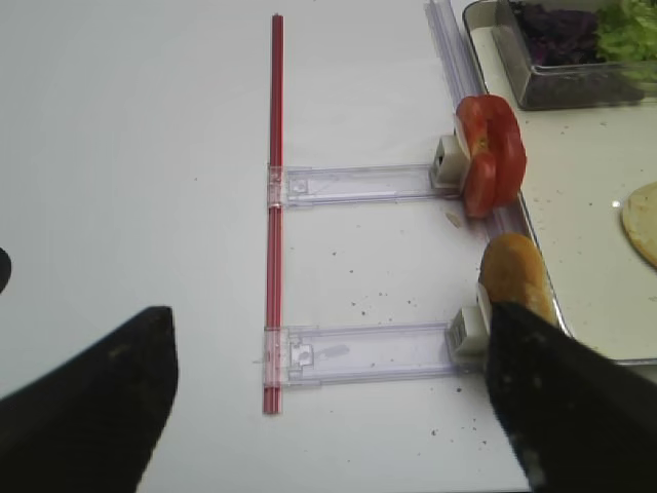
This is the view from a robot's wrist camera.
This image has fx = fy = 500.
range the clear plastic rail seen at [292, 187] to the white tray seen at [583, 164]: 23.8 centimetres
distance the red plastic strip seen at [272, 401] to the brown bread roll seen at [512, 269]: 16.5 centimetres
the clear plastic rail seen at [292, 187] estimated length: 13.3 centimetres
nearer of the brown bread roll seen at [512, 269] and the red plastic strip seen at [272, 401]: the brown bread roll
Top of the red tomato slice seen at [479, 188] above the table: 5.8 centimetres
